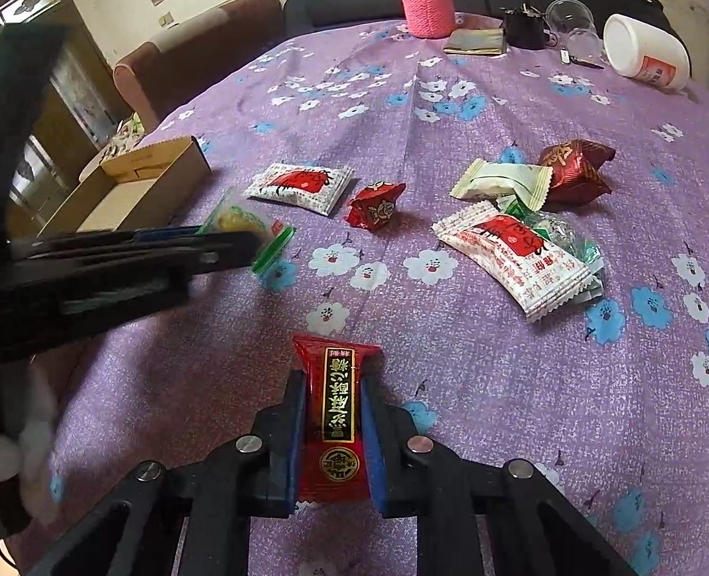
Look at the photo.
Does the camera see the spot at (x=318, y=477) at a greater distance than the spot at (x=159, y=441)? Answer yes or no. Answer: no
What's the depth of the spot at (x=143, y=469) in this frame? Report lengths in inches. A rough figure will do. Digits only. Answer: 2
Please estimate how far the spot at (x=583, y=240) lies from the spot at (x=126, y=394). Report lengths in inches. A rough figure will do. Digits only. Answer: 10
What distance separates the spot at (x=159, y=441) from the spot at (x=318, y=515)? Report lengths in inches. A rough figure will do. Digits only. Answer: 3
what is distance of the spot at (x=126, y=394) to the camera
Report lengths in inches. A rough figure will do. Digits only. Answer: 6
